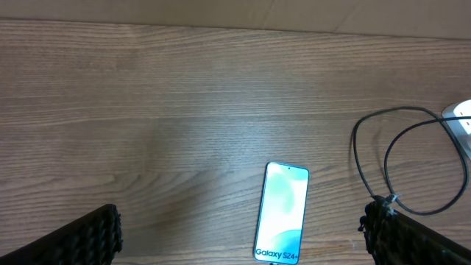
Q1. For alignment with the phone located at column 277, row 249, is a rightward move of the end effector required?
A1. yes

Q2. How much reach is still needed along the approach axis to get level with the phone?
A2. Close to 19.0 cm.

